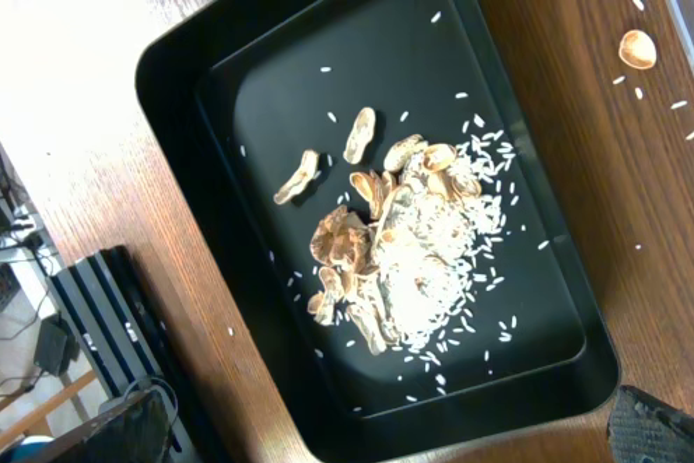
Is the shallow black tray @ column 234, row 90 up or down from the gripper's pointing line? up
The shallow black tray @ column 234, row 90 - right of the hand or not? no
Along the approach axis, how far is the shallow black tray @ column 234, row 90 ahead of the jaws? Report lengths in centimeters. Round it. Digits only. 22
